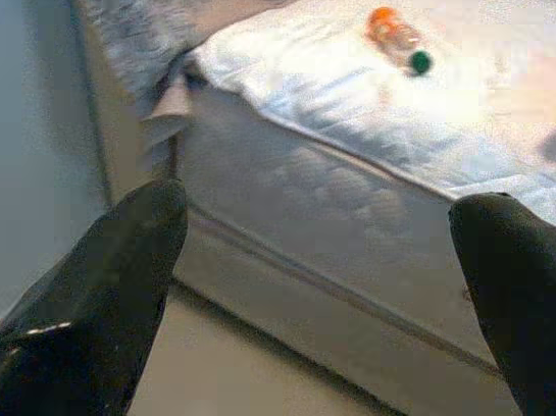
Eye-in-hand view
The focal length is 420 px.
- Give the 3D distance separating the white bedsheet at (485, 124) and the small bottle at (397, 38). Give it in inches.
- They're about 8.1 in apart.
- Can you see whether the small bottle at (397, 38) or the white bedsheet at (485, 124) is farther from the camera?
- I think the small bottle.
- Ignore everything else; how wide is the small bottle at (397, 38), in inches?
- About 2.3 in.
